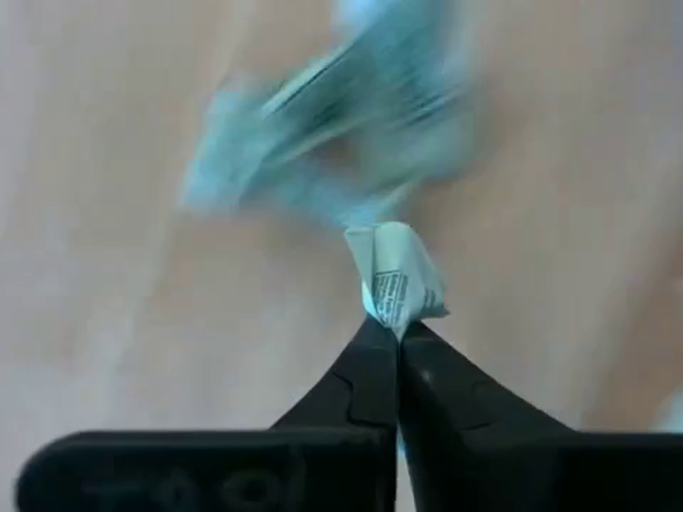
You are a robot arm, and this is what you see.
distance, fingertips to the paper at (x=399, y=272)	19 mm.
